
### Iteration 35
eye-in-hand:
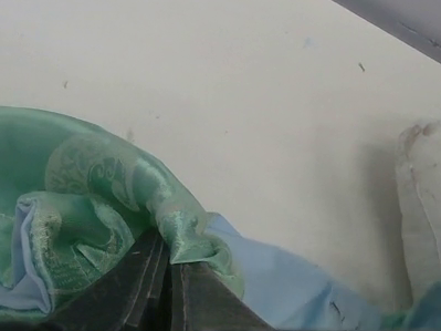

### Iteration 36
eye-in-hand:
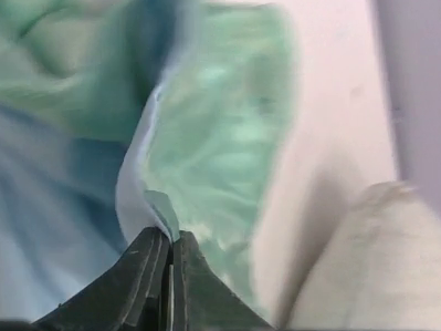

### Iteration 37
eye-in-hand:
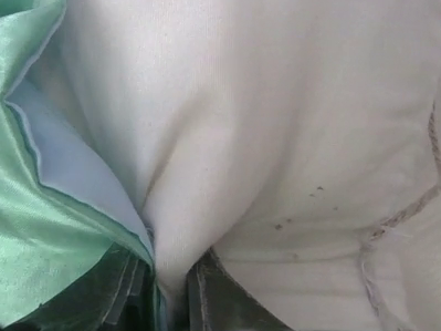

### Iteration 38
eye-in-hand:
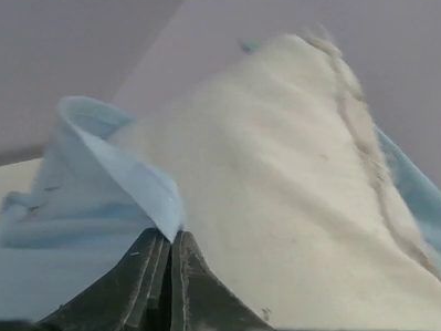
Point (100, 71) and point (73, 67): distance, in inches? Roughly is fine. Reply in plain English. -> approx 3 inches
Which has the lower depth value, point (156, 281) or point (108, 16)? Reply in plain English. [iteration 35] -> point (156, 281)
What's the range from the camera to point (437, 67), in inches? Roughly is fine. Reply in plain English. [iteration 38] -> Depth: 28 inches.
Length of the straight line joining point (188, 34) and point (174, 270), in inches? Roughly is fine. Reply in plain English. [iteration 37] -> It's about 2 inches.
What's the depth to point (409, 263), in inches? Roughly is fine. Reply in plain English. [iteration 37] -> I'd estimate 10 inches.
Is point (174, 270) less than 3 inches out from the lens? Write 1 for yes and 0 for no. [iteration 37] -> 0
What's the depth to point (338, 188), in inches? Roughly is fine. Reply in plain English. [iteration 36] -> 23 inches.
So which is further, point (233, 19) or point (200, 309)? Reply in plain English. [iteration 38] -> My answer is point (233, 19).
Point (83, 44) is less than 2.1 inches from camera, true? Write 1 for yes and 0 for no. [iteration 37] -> 0
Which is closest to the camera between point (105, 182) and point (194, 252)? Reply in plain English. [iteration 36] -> Closer: point (194, 252)
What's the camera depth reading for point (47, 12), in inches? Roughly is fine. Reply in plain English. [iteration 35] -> 17 inches or so.
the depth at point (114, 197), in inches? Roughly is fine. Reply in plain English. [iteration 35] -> Maybe 6 inches.
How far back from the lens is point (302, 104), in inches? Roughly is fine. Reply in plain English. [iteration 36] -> It's roughly 18 inches from the lens.
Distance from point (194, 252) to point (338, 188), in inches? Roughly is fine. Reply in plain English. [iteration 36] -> Straight line: 19 inches.
